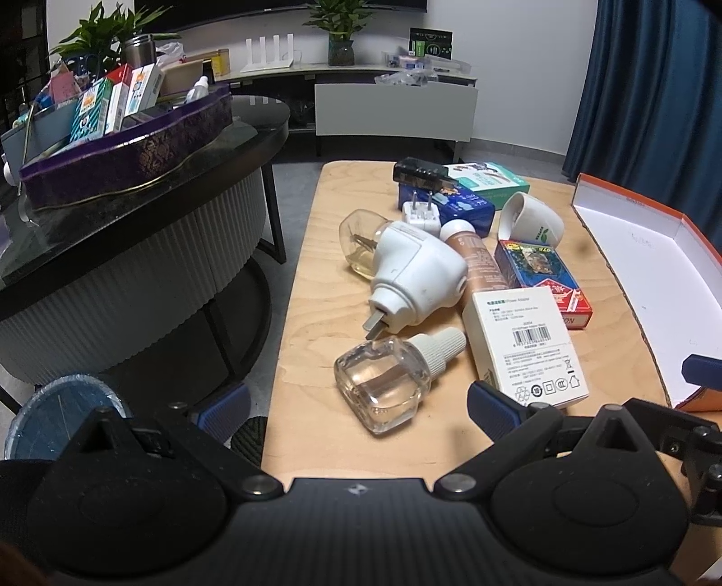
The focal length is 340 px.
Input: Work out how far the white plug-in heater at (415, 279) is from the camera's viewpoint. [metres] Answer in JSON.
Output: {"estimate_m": 0.20}
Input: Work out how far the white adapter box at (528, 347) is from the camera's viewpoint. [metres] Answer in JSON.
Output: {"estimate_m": 0.18}
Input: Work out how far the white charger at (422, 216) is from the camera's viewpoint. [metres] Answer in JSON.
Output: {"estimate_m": 0.26}
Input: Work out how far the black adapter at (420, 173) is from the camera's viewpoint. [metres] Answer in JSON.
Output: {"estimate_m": 0.31}
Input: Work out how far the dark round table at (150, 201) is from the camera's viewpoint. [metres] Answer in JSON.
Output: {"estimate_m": 0.26}
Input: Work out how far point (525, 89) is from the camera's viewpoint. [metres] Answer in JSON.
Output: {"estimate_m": 1.38}
